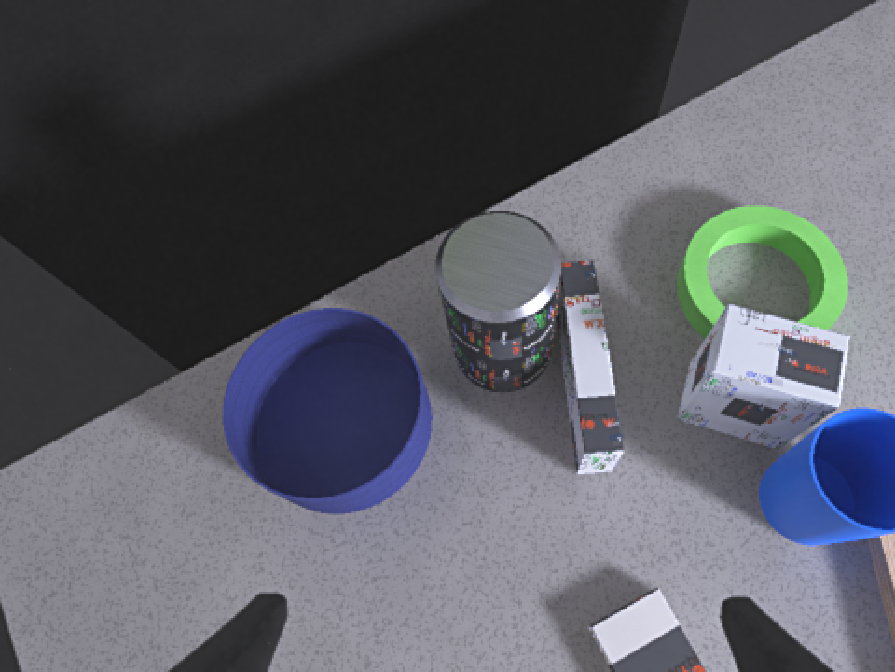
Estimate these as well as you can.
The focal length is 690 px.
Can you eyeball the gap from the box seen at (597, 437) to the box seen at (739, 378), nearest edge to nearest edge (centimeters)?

about 4.6 cm

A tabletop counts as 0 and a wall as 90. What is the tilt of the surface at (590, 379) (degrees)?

about 0 deg

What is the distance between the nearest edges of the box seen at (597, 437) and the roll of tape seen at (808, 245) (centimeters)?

about 6.4 cm

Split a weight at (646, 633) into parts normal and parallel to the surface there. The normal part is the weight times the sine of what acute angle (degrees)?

about 90 deg

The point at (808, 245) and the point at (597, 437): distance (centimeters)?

about 20.9 cm

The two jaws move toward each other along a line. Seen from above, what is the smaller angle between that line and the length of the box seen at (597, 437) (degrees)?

about 85 deg

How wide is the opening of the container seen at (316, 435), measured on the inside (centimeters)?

about 11.5 cm

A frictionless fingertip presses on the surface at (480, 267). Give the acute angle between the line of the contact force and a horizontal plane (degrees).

about 90 deg

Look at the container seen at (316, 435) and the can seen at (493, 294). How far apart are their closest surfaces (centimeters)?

about 2.5 cm

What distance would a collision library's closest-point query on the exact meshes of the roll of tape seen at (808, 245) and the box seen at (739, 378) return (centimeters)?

about 1.3 cm

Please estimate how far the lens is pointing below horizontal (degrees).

about 67 deg

